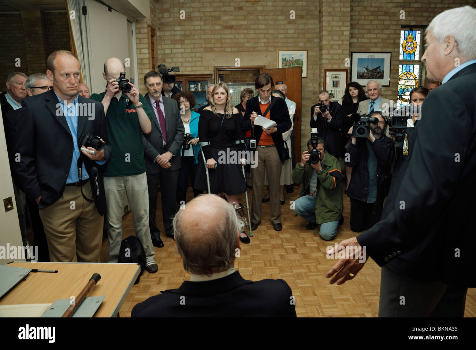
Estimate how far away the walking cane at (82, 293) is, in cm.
125.1
